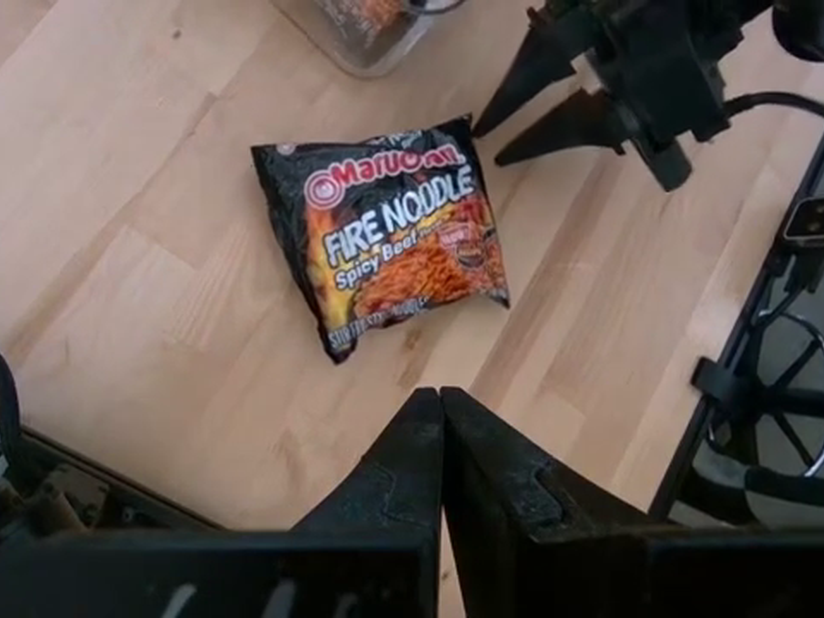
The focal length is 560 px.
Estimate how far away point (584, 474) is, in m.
0.409
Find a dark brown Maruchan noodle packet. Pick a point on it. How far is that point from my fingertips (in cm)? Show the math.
Where the fingertips would meet: pixel (445, 411), depth ~ 11.0 cm
Dark brown Maruchan noodle packet: pixel (380, 212), depth ~ 32.5 cm
Forward = object depth - fingertip depth = 32.5 - 11.0 = 21.5 cm
Right of the fingertips ~ -1.8 cm
Down from the fingertips ~ -7.8 cm
Total distance = sqrt(forward**2 + right**2 + down**2) = sqrt(21.5**2 + (-1.8)**2 + (-7.8)**2) = 22.9 cm
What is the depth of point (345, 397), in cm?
34.9
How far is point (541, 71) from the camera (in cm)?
32.3
